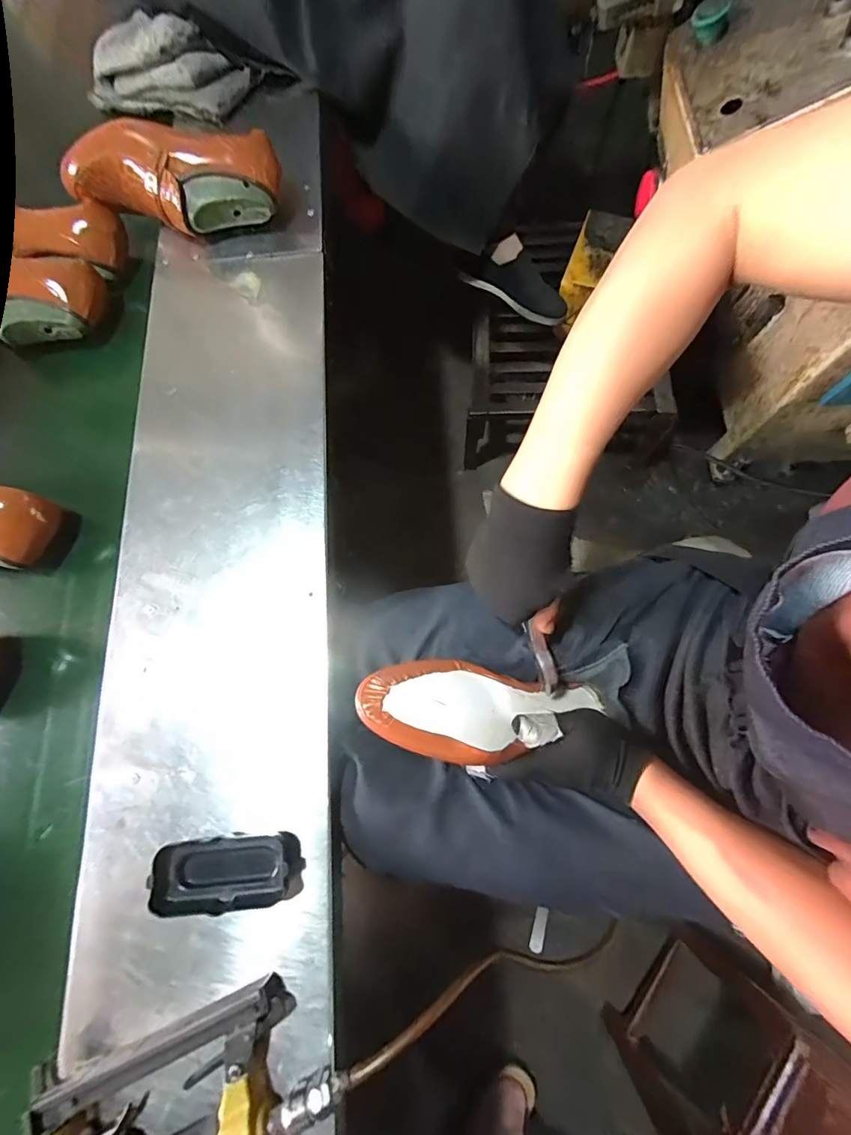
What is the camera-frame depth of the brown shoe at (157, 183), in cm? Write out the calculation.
Edges: (59, 167), (279, 187)
Actual span across the view ≈ 27.8 cm
Apparent span = √((279 − 59)² + (187 − 167)²) = 221 px
Focal length ≈ 450 px
Distance = focal length × actual span / apparent span = 450 × 27.8 / 221 = 56.6 cm
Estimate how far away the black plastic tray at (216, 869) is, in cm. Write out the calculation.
Edges: (148, 881), (303, 868)
Actual span across the view ≈ 13.1 cm
Apparent span = √((303 − 148)² + (881 − 868)²) = 156 px
Distance = focal length × actual span / apparent span = 450 × 13.1 / 156 = 37.8 cm
